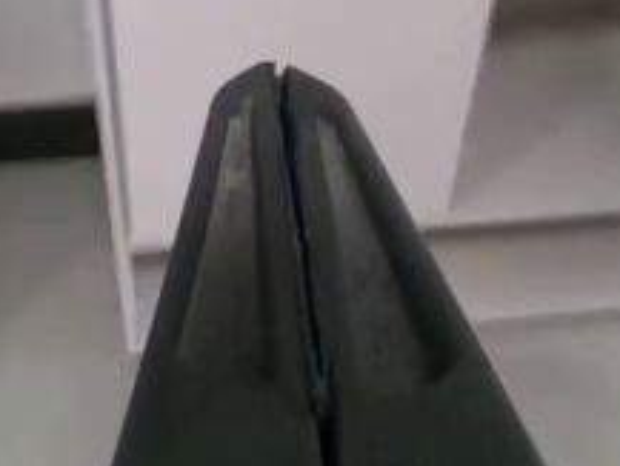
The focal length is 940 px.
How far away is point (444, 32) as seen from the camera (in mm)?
551

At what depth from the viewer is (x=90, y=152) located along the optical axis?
86.3cm

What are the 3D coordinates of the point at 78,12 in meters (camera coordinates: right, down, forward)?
(-0.197, -0.187, 0.766)

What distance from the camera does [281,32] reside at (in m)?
0.531

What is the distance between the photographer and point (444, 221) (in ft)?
2.190

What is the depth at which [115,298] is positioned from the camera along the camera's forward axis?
75.7 cm

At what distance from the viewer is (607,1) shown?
0.836 meters

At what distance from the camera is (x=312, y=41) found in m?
0.538

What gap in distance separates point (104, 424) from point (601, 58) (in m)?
0.496

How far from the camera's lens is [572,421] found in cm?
72.5

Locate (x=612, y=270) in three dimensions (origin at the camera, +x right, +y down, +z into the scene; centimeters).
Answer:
(23.3, 2.7, 76.5)

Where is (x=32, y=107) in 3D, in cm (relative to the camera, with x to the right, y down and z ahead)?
(-25.2, -11.3, 82.0)

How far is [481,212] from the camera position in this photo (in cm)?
67.5
